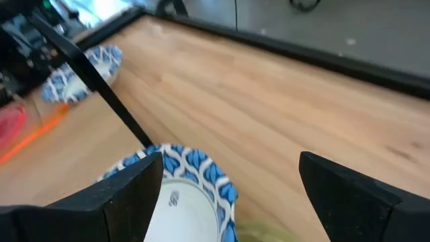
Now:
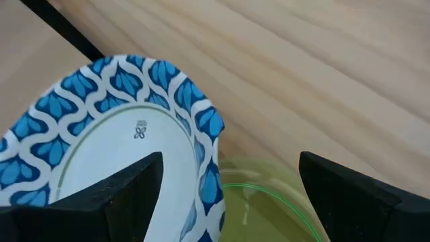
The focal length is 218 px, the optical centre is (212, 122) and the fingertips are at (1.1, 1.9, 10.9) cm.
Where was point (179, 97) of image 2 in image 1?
[207, 175]
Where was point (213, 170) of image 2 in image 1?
[231, 225]
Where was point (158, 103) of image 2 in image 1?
[189, 178]
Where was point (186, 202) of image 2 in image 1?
out of view
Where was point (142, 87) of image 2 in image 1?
[179, 166]
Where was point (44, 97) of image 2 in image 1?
[109, 171]
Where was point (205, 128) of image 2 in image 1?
[226, 196]
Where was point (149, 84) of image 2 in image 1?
[185, 165]
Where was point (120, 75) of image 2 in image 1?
[165, 158]
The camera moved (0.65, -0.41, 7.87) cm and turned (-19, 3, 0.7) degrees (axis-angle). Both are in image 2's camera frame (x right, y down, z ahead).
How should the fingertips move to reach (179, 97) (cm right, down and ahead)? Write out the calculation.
In image 1: (207, 175)
Lens distortion: small
With the camera's turn undone = (207, 175) rotated by (19, -3, -0.7) degrees = (196, 102)
Disparity in x = 196 - 179 = 17 px
Pixels from centre = 196 - 212 = -16 px
Depth = (focal length * move right - pixels from centre * move ahead) / disparity = (218 * 0.65 - (-16) * 7.87) / 17 = (141.7 - (-125.92)) / 17 = 267.62 / 17 = 15.7 cm
Right of the camera = (x - centre x) * depth / focal length = (179 - 212) * 15.7 / 218 = -2.4 cm
Down from the camera = (y - centre y) * depth / focal length = (97 - 122) * 15.7 / 218 = -1.8 cm
Offset = (right, down, depth) - fingertips = (-2.4, -1.8, 15.7) - (1.1, 1.9, 10.9) = (-3.5, -3.7, 4.8) cm
Between the fingers? no
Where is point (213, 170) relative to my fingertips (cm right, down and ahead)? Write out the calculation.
In image 1: (231, 225)
Lens distortion: small
With the camera's turn undone = (231, 225) rotated by (19, -3, -0.7) degrees = (219, 146)
Disparity in y = 146 - 170 = -24 px
Pixels from centre = 146 - 122 = 24 px
Depth = (focal length * move down - pixels from centre * move ahead) / disparity = (218 * (-0.41) - 24 * 7.87) / (-24) = (-89.38 - 188.88) / (-24) = -278.26 / (-24) = 11.6 cm
Right of the camera = (x - centre x) * depth / focal length = (213 - 212) * 11.6 / 218 = 0.1 cm
Down from the camera = (y - centre y) * depth / focal length = (170 - 122) * 11.6 / 218 = 2.6 cm
Offset = (right, down, depth) - fingertips = (0.1, 2.6, 11.6) - (1.1, 1.9, 10.9) = (-1.0, 0.7, 0.7) cm
Between the fingers? yes
